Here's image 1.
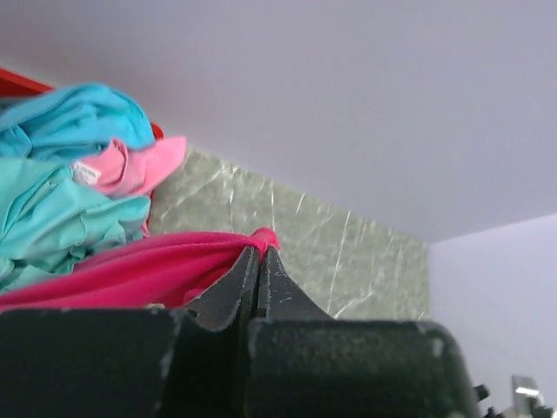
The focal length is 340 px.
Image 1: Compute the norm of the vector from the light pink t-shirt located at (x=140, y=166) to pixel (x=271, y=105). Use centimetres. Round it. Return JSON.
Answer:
{"value_cm": 23}
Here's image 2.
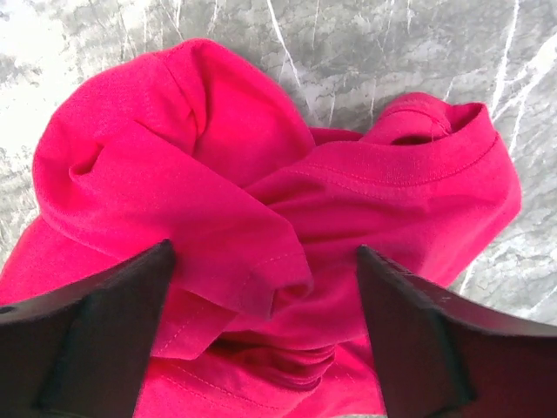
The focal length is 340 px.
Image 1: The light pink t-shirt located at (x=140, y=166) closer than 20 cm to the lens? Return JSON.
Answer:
{"value": false}
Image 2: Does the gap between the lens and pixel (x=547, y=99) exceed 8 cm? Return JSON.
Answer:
{"value": true}
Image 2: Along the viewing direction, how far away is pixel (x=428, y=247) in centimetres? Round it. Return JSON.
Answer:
{"value_cm": 15}
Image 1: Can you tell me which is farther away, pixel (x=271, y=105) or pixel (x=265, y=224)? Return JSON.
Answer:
{"value": "pixel (x=265, y=224)"}
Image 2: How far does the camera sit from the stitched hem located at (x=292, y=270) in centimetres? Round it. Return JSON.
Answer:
{"value_cm": 14}
